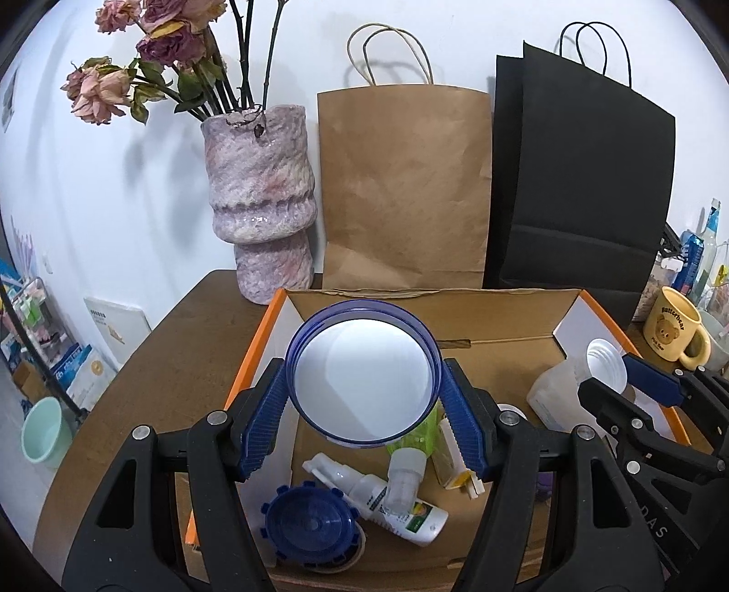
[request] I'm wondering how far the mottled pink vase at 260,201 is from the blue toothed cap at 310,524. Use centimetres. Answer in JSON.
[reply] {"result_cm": 27.4}
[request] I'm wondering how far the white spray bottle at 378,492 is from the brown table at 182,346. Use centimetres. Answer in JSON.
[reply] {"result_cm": 26.9}
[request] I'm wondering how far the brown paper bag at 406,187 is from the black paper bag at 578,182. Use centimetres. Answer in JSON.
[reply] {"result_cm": 19.4}
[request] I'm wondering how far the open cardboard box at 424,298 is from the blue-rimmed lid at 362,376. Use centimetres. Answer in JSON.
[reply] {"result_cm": 15.4}
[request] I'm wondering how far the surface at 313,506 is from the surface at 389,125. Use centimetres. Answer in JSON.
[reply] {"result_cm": 33.5}
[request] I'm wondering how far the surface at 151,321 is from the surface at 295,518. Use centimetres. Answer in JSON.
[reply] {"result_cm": 72.3}
